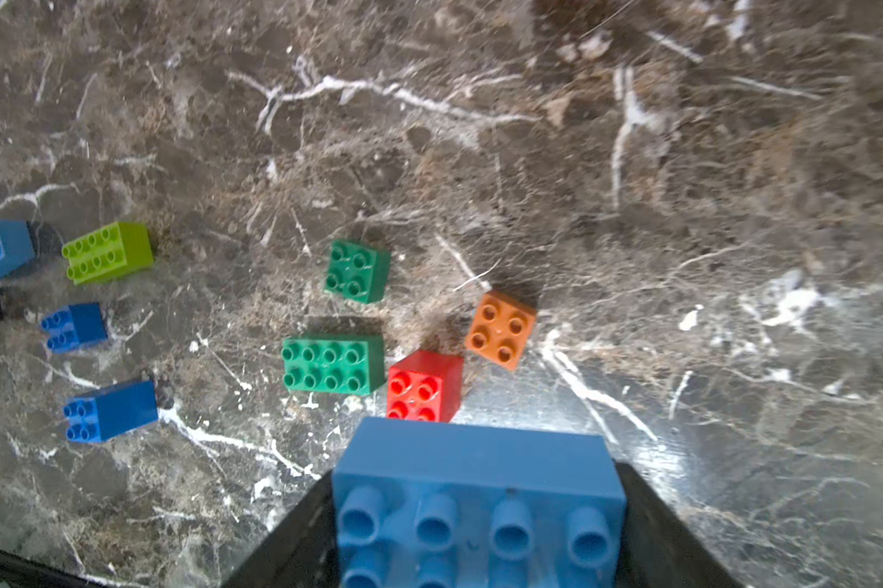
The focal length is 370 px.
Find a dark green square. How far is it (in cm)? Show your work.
Location: (358, 271)
Opposite edges: (350, 299), (363, 244)
Size in pixels = √((363 − 350)² + (299 − 244)²) = 57 px
True size ≈ 3.3 cm
Depth = focal length × true size / size in pixels = 370 × 3.3 / 57 = 21.4 cm
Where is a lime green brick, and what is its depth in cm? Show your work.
Location: (108, 251)
Opposite edges: (68, 263), (149, 241)
Size in pixels = √((149 − 68)² + (263 − 241)²) = 84 px
True size ≈ 6.7 cm
Depth = focal length × true size / size in pixels = 370 × 6.7 / 84 = 29.5 cm
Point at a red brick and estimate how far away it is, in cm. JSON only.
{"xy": [424, 385], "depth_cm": 19.6}
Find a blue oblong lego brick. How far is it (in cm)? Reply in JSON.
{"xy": [476, 478], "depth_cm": 8.0}
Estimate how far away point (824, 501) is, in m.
0.19
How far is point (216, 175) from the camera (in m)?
0.28
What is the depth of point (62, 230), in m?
0.33
